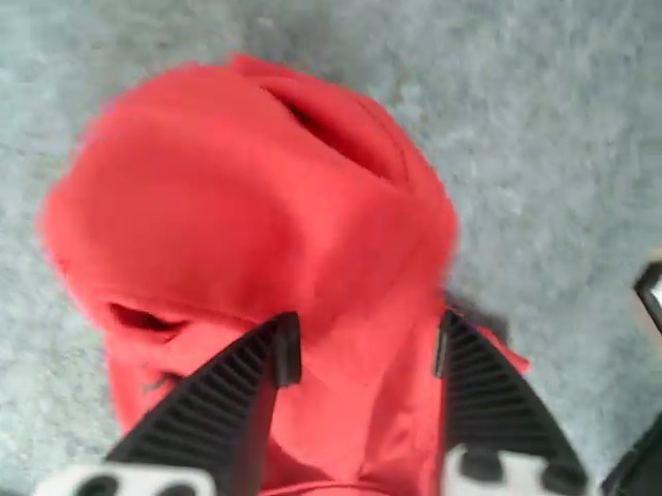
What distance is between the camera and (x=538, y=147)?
197 mm

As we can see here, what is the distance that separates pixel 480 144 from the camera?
0.650ft

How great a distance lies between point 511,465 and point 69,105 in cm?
21.1

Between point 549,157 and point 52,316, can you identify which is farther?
point 52,316

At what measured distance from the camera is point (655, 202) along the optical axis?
0.664 ft

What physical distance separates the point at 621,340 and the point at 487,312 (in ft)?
0.22

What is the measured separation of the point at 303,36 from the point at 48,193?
0.13m

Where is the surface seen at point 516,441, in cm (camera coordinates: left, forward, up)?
(-3.3, 8.3, -3.4)

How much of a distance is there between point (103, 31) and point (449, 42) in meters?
0.14

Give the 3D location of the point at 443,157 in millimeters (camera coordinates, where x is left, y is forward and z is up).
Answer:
(-49, 200, 39)

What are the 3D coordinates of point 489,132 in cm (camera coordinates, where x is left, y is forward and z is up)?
(-6.7, 19.7, 4.9)

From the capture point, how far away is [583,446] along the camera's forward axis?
0.24 metres

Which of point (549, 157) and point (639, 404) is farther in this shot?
point (639, 404)

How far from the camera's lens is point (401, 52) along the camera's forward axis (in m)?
0.19

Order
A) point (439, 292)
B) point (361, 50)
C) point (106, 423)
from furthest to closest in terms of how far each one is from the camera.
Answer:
point (106, 423) > point (439, 292) > point (361, 50)

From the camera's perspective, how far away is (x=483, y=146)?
198 millimetres

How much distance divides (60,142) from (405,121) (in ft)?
0.49

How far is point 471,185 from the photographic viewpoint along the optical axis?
20.3cm

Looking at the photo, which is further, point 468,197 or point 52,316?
point 52,316

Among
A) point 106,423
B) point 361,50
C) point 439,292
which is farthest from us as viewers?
point 106,423

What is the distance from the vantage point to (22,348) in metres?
0.24

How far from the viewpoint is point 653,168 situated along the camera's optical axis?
7.80 inches

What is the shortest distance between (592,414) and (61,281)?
271 mm
